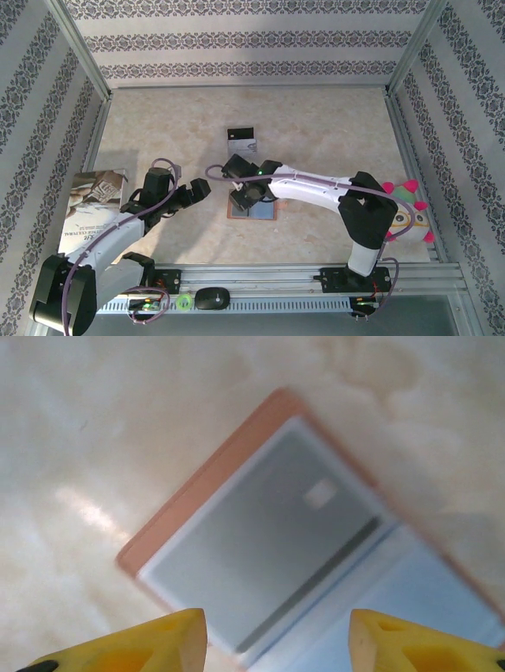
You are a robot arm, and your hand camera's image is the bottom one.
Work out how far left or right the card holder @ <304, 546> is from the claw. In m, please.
0.011 meters right
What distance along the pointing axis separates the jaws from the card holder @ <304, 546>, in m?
About 0.050 meters
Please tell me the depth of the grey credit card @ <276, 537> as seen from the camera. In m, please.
About 0.141 meters
